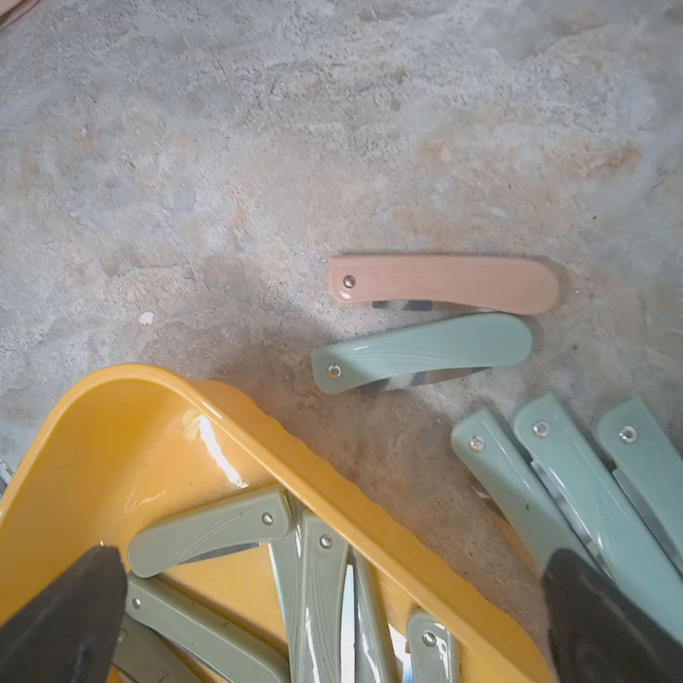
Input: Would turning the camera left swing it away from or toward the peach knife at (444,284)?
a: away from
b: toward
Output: a: away from
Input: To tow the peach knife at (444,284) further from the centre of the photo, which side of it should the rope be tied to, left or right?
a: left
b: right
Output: b: right
